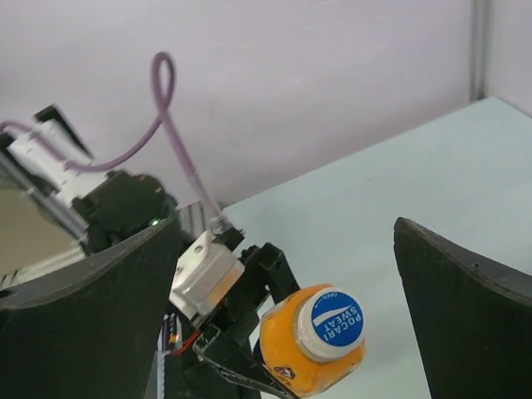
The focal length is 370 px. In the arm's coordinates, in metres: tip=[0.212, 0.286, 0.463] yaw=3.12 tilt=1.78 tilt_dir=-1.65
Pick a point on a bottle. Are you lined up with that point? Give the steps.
Bottle: at (312, 343)
Going straight down, the gripper lands at: (315, 303)
Offset right in the image ≈ -0.005 m
Offset up in the image ≈ -0.015 m
Image right, in the arm's axes = (cos(yaw), sin(yaw)) = (cos(3.12), sin(3.12)) = (-1.000, 0.022)
Image up, in the arm's axes = (-sin(yaw), cos(yaw)) = (-0.022, -1.000)
Move = offset right * image right + offset up * image up = -0.005 * (-1.000, 0.022) + (-0.015) * (-0.022, -1.000) = (0.005, 0.015) m
Target = tip + move = (0.212, 0.286) + (0.005, 0.015) = (0.217, 0.301) m
Distance to move = sqrt(0.005^2 + 0.015^2) = 0.016 m
Lined up (within 0.02 m)? 0.016 < 0.02, so yes
